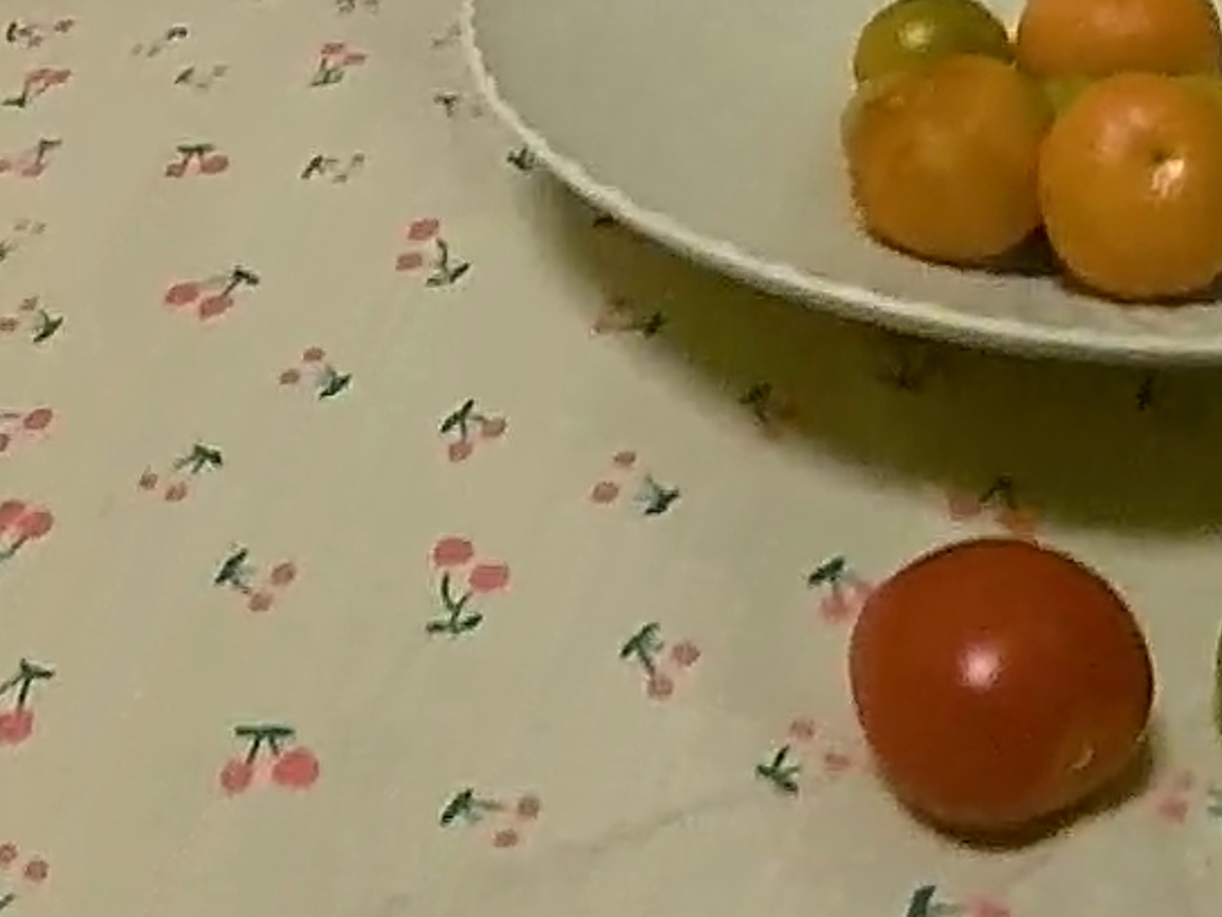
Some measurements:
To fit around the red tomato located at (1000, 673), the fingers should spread 4 cm.
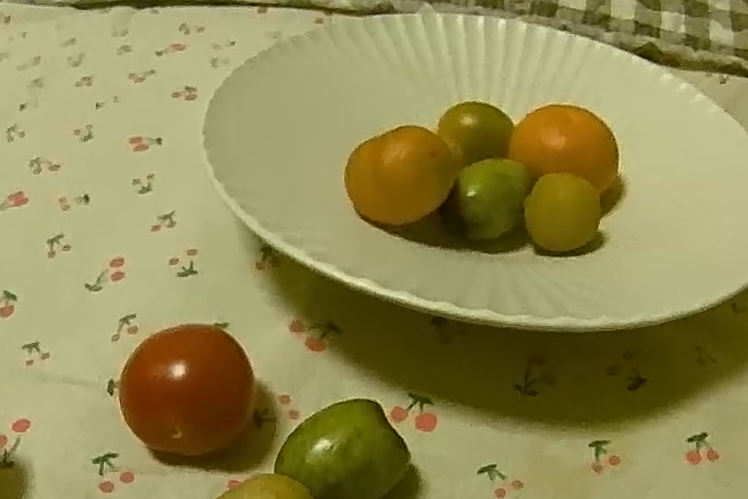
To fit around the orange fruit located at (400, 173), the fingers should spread 4 cm.
